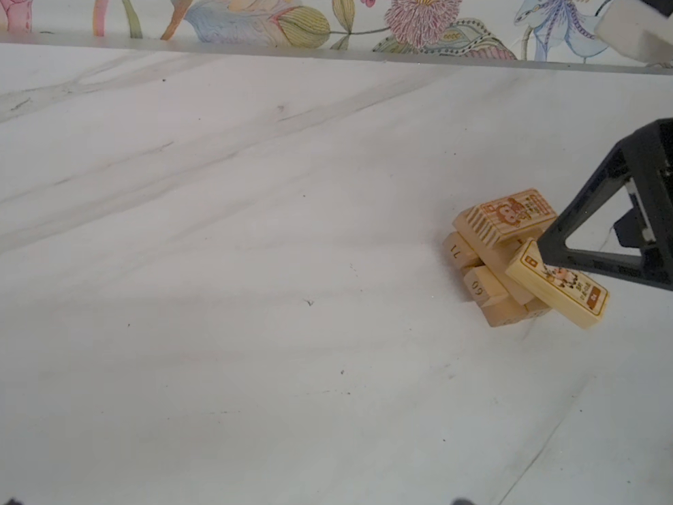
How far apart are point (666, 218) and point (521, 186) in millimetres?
255

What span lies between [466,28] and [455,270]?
35.0cm

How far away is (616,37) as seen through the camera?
26.6 centimetres

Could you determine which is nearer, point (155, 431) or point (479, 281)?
point (155, 431)

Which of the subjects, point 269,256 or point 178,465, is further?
point 269,256

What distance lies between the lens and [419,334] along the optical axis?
1.172 feet

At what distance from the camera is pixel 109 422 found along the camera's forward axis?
0.250 metres

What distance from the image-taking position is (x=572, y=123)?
22.62 inches

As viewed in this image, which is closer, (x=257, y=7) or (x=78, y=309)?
(x=78, y=309)

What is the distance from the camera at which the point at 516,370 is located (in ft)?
1.207

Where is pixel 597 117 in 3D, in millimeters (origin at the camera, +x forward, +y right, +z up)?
(596, 280, 140)

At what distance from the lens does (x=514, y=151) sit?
518 millimetres

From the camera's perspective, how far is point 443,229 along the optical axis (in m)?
0.426

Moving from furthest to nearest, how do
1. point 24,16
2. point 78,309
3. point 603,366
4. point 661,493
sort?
1. point 24,16
2. point 603,366
3. point 661,493
4. point 78,309

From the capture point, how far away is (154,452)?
251 millimetres

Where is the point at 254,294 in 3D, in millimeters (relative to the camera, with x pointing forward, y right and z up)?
(330, -62, -28)

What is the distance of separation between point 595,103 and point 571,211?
0.402m

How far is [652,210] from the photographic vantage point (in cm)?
24.0

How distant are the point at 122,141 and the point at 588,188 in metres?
0.330

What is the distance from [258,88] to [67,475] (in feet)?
1.187

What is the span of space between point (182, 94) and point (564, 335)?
0.377 m

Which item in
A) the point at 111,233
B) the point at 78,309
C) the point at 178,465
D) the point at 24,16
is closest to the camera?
the point at 178,465

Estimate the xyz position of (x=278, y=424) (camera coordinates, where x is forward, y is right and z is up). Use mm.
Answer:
(285, -39, -102)
